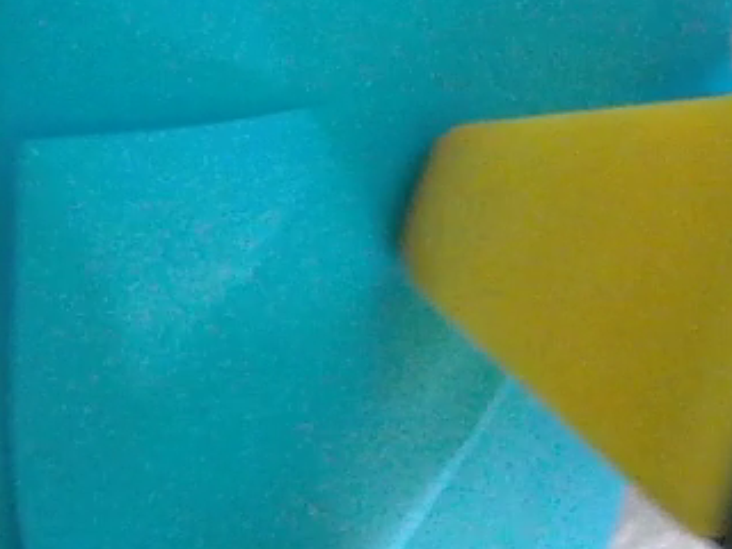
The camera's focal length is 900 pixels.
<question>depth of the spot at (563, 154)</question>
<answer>Looks like 7.7 cm.</answer>
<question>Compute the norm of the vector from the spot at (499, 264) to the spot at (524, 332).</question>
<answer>My estimate is 0.7 cm.</answer>
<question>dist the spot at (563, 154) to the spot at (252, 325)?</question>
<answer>It's about 3.2 cm.</answer>
